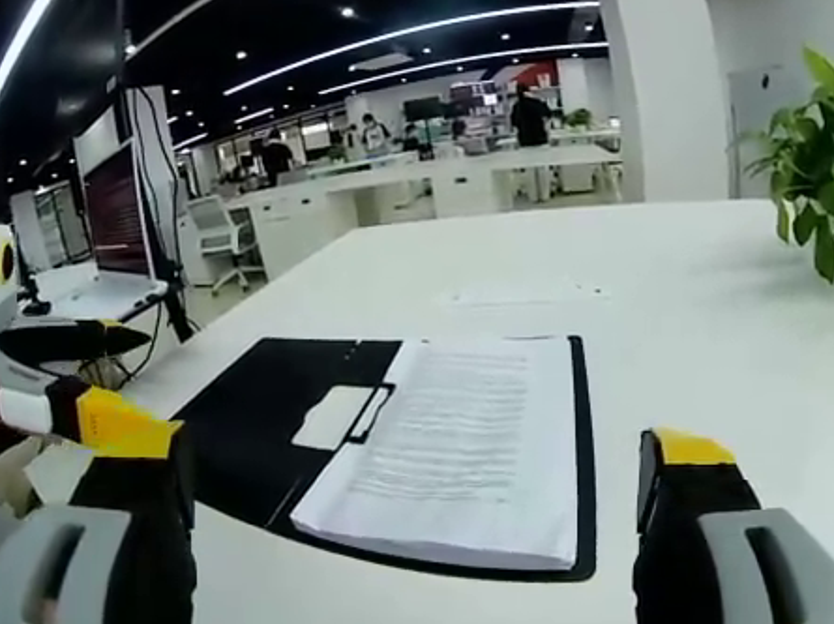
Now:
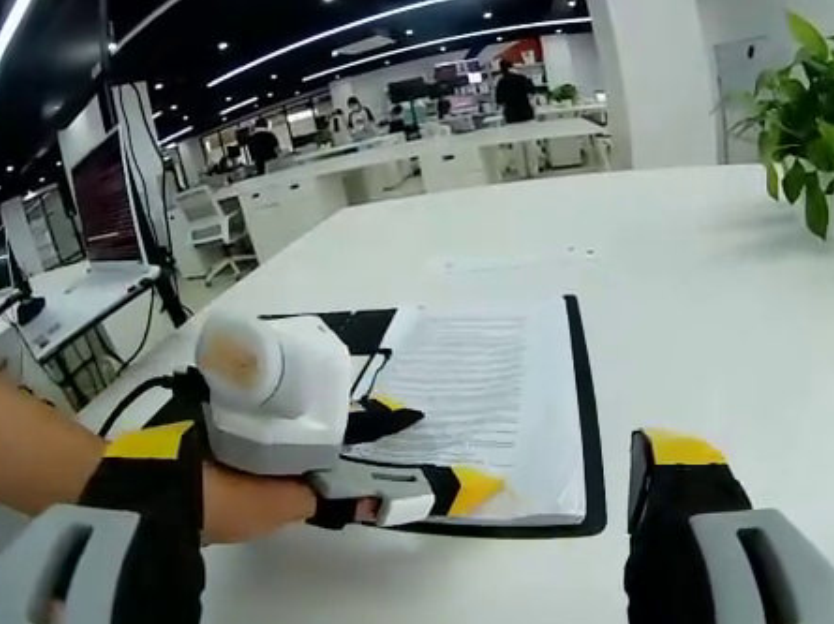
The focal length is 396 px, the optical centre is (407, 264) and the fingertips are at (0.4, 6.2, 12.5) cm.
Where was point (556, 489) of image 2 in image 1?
[550, 532]
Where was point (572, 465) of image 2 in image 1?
[566, 510]
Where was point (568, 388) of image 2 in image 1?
[568, 432]
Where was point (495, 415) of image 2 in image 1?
[494, 456]
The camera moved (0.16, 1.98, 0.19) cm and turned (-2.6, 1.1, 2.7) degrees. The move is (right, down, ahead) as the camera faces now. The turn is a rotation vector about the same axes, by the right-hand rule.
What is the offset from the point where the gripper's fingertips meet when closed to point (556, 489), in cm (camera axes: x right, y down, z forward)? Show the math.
Match in image 1: (550, 532)
Lens distortion: too large to triangulate
Depth ~ 21.5 cm
Right of the camera ~ 9.7 cm
Down from the camera ~ 14.6 cm
From the fingertips = (right, down, depth) - fingertips = (9.7, 14.6, 21.5) - (0.4, 6.2, 12.5) = (9.3, 8.4, 9.0) cm
Between the fingers? no
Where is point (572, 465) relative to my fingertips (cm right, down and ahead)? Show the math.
Match in image 1: (566, 510)
Lens distortion: too large to triangulate
Depth ~ 23.0 cm
Right of the camera ~ 11.3 cm
Down from the camera ~ 13.8 cm
From the fingertips = (right, down, depth) - fingertips = (11.3, 13.8, 23.0) - (0.4, 6.2, 12.5) = (10.9, 7.6, 10.5) cm
Between the fingers? no
